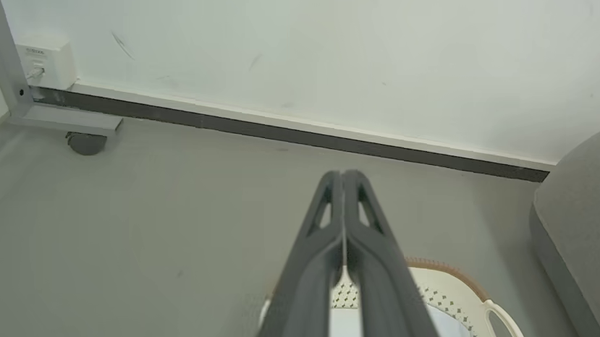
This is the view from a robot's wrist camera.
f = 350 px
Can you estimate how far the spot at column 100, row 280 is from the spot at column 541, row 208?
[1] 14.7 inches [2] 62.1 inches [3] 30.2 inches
[3]
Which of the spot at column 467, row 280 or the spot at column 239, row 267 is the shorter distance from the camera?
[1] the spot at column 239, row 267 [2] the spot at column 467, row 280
[2]
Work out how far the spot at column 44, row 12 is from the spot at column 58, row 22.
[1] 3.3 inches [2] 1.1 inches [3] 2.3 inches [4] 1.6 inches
[2]
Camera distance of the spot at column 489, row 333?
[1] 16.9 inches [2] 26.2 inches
[1]
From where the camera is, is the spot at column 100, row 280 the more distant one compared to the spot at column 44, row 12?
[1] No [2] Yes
[1]
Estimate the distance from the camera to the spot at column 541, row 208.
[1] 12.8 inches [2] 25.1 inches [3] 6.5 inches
[2]
